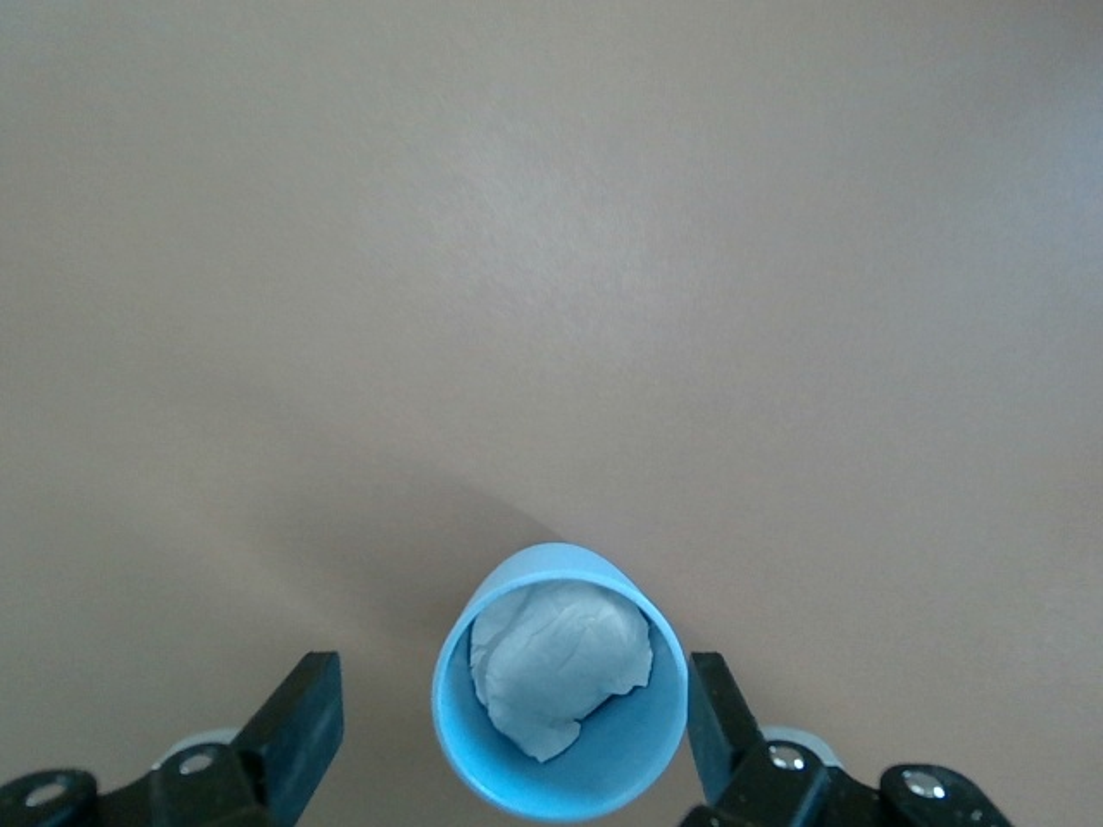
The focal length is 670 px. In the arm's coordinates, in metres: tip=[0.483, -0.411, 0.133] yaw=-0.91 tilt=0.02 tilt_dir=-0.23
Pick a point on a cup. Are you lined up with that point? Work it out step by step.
Cup: pixel (629, 739)
Spot straight below the gripper: (524, 582)
Error right in the picture ≈ 0.036 m
Error up in the picture ≈ -0.055 m
Picture right, in the arm's axes = (cos(yaw), sin(yaw)) = (cos(-0.91), sin(-0.91)) = (0.614, -0.790)
Picture up, in the arm's axes = (-sin(yaw), cos(yaw)) = (0.790, 0.614)
Move = error right * picture right + error up * picture up = 0.036 * (0.614, -0.790) + (-0.055) * (0.790, 0.614) = (-0.021, -0.062) m
New position = tip + move = (0.483, -0.411) + (-0.021, -0.062) = (0.462, -0.473) m
Length of the move = sqrt((-0.021)^2 + (-0.062)^2) = 0.065 m
Lined up (within 0.02 m)? 0.065 >= 0.02, so no
